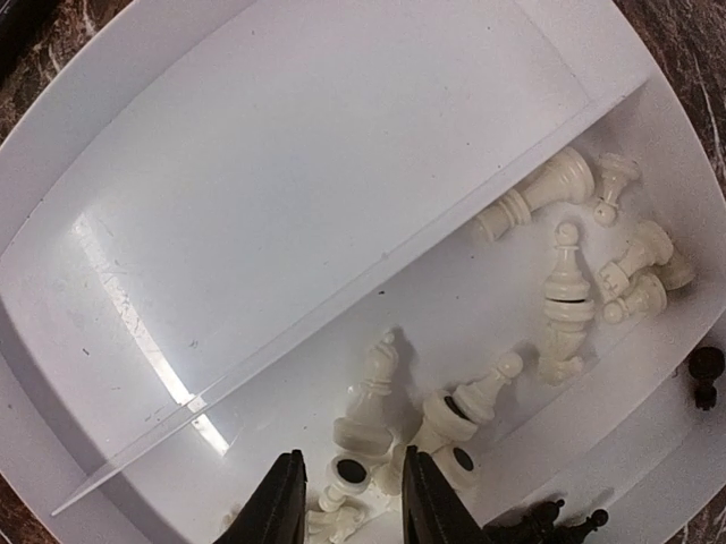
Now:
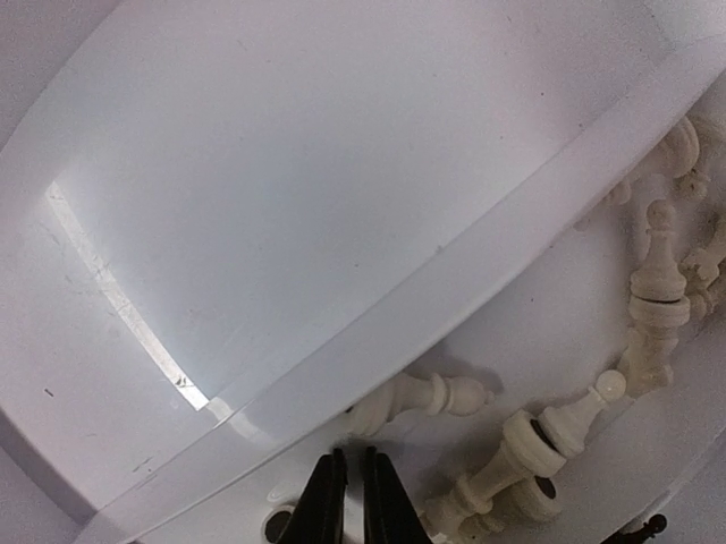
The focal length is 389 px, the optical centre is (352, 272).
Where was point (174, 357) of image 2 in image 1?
[191, 324]
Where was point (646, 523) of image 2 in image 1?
[588, 517]
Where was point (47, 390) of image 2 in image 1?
[84, 349]
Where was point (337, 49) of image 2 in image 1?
[320, 113]
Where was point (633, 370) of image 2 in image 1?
[551, 361]
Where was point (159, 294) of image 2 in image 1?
[186, 276]
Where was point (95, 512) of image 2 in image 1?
[105, 462]
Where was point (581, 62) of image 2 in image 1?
[502, 118]
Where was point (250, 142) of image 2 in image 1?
[258, 175]
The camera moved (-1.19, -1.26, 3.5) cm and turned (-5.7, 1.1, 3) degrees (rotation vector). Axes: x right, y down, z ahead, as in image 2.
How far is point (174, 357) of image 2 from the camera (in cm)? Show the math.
Match in image 1: (191, 324)
Lens distortion: too large to triangulate
Depth by eye ≈ 8.7 cm
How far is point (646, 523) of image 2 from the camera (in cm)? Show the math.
Match in image 1: (588, 517)
Lens distortion: too large to triangulate
Depth by eye ≈ 10.3 cm
